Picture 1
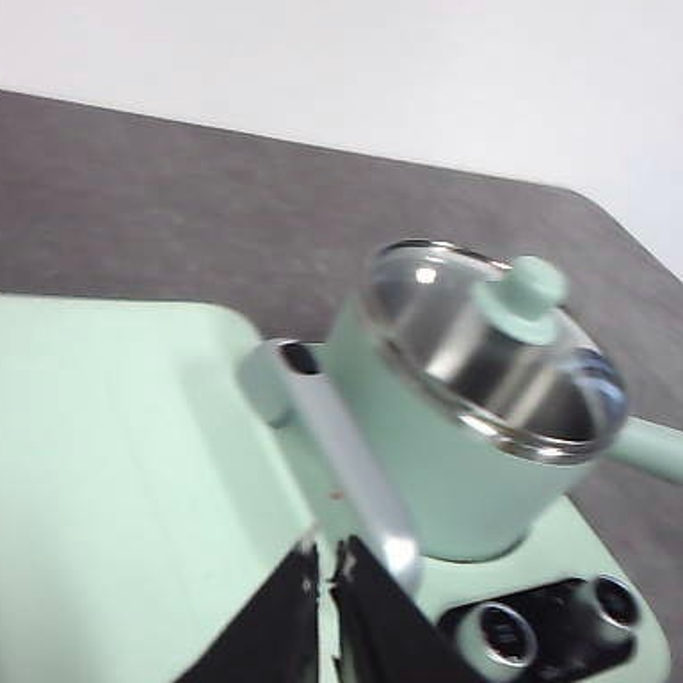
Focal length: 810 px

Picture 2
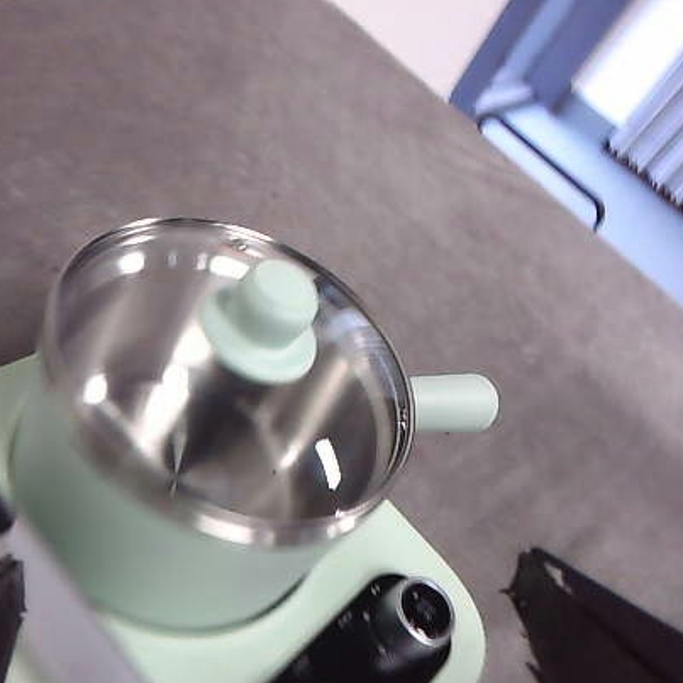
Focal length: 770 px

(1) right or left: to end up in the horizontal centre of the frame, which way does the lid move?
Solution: right
